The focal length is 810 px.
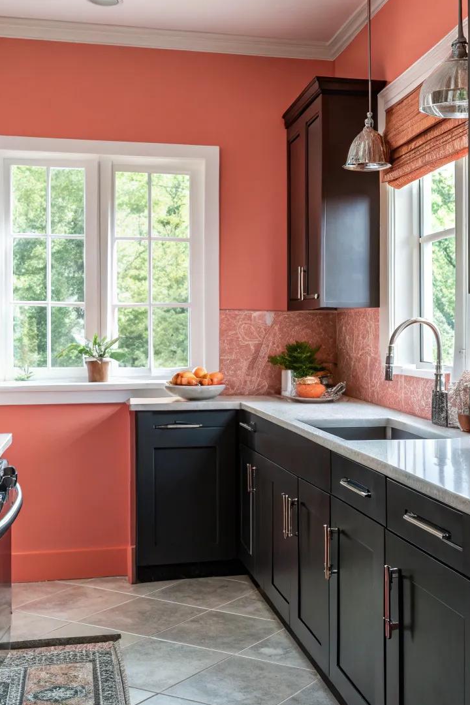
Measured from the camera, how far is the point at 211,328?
4.54 m

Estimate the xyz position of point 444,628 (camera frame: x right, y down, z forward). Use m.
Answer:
(0.48, 0.63, 1.87)

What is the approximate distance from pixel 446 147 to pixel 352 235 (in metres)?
0.96

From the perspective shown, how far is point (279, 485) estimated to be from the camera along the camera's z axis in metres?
3.44

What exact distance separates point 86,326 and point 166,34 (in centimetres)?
168

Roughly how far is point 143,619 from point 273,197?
2.36m

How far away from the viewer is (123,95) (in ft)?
14.5

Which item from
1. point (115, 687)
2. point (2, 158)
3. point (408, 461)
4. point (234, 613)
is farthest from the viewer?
point (2, 158)

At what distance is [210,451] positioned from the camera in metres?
4.12

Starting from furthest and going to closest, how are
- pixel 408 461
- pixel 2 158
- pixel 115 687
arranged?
1. pixel 2 158
2. pixel 115 687
3. pixel 408 461

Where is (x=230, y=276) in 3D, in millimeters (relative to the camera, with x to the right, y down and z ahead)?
(-27, -431, 4567)

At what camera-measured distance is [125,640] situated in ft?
11.2

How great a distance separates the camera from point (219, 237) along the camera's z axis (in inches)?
179

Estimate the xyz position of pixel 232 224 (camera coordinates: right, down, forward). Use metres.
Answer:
(-0.02, -0.73, 4.57)

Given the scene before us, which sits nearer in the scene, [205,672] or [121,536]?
[205,672]

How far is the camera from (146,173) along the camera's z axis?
4550mm

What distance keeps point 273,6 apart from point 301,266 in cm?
134

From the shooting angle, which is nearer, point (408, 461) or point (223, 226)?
point (408, 461)

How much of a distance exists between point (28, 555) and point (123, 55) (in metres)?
2.74

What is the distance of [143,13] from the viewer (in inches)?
164

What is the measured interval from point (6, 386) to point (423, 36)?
2.66 meters

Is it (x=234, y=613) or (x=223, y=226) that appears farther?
(x=223, y=226)

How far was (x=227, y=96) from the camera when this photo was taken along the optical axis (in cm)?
455
